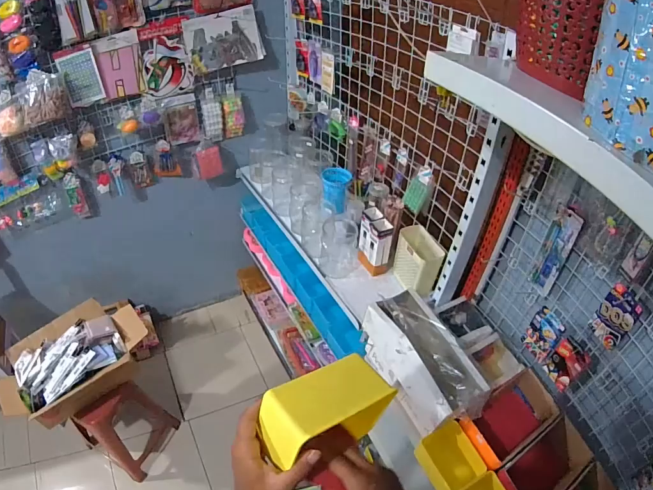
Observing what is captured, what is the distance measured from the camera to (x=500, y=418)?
89.8cm

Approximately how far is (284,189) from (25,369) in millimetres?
1021

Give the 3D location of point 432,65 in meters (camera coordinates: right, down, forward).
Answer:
(0.162, -0.262, 0.520)

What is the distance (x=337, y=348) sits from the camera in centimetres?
114.9

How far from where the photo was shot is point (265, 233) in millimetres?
1469

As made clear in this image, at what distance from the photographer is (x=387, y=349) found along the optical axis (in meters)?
0.905

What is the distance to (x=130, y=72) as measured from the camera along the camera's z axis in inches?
42.89

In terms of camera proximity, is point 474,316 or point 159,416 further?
point 159,416

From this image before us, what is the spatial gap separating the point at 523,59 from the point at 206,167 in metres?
1.196

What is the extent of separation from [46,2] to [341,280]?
1240 mm

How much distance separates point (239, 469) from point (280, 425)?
82 millimetres

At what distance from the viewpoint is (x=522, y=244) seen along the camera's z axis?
94.5 centimetres

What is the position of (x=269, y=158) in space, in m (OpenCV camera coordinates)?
(-0.199, -0.316, 1.399)

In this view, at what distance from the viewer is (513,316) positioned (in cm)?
103.0

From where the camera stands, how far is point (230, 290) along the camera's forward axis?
6.708 feet

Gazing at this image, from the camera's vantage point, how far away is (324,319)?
3.908ft

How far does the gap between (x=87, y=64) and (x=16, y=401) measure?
1.087 meters

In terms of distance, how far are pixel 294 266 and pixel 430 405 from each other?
722 millimetres

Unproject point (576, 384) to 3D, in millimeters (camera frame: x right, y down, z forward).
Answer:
(671, 335, 833)
